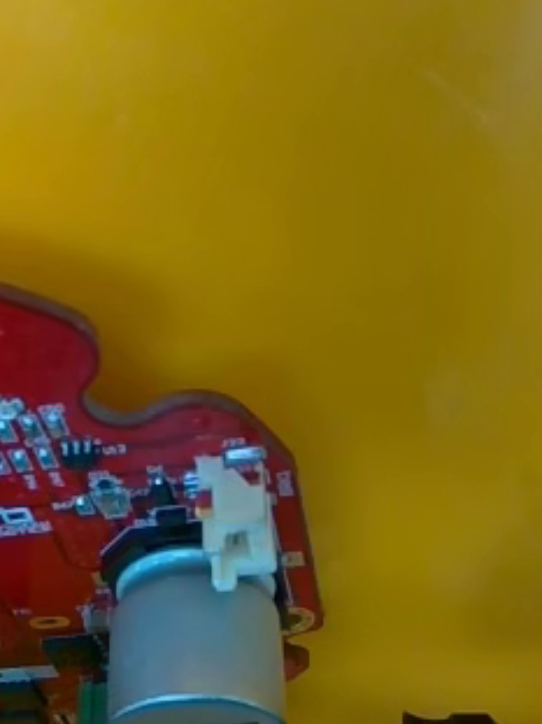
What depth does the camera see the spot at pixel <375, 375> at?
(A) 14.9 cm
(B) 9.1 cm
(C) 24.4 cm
(B)
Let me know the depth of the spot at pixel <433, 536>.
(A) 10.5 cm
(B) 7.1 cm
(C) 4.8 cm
(A)
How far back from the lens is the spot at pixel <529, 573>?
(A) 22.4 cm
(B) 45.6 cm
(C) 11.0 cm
(C)
